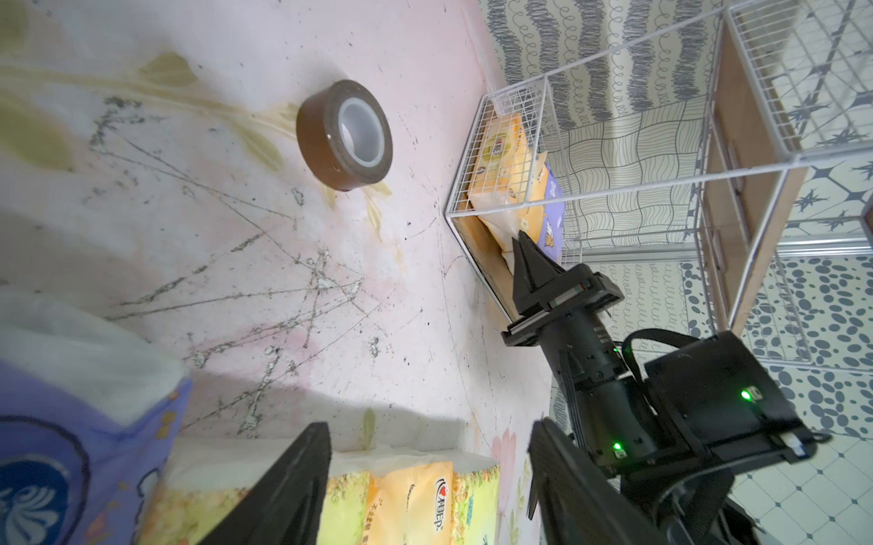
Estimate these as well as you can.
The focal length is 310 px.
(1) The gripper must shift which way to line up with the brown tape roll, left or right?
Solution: left
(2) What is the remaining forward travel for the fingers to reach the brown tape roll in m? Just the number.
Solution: 0.138
